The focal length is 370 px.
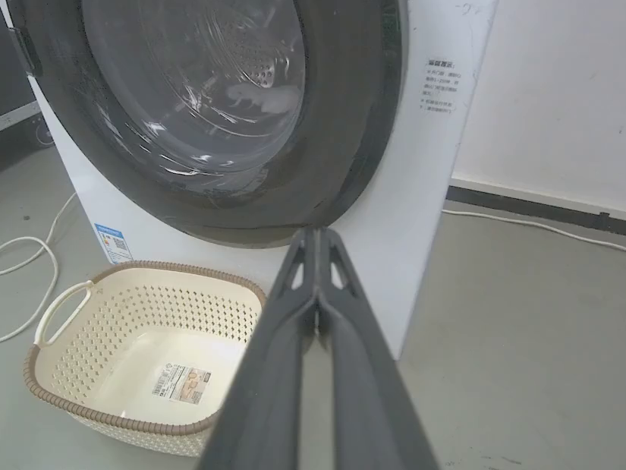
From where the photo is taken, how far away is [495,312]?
2.397ft

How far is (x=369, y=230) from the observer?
1.525 ft

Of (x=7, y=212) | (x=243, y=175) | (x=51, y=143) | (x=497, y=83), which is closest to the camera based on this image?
(x=243, y=175)

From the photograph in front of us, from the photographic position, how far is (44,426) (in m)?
0.558

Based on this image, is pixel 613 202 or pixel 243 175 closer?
pixel 243 175

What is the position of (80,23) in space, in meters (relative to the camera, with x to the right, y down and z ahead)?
(-0.286, -0.260, 0.432)

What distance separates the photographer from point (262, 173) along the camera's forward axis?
1.414 ft

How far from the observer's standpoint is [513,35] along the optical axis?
73.1 centimetres

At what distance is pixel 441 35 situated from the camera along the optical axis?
1.005 feet

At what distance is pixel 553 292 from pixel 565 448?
318 millimetres

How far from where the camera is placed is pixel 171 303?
647 mm

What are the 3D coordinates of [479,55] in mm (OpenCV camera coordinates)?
(140, -151, 307)

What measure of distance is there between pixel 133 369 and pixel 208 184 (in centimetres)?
36.5

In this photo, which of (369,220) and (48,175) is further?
(48,175)

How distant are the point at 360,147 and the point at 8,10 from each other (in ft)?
1.539

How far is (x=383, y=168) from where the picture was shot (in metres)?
0.403

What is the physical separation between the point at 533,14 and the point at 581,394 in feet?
2.280

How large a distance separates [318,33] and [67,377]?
0.570 meters

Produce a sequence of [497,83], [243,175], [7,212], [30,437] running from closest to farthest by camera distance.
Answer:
[243,175] → [30,437] → [497,83] → [7,212]

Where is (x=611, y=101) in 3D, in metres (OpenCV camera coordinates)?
(0.608, -0.272, 0.736)

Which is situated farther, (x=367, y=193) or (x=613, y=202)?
(x=613, y=202)

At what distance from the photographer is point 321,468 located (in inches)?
20.74

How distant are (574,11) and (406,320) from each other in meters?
0.666
